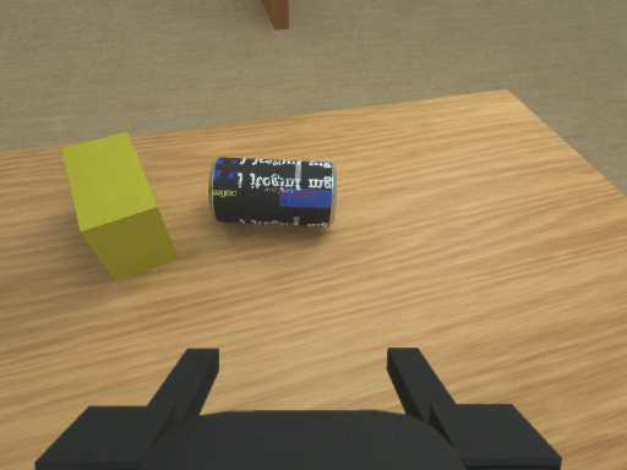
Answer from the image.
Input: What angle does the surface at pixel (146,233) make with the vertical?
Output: About 0°
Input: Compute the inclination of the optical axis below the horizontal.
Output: About 51°
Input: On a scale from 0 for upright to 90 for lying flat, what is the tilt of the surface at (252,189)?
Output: About 49°
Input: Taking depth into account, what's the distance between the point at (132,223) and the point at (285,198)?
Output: About 5 inches
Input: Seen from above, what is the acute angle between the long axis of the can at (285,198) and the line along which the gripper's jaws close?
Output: About 1°
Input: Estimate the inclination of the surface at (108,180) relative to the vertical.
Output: About 90°
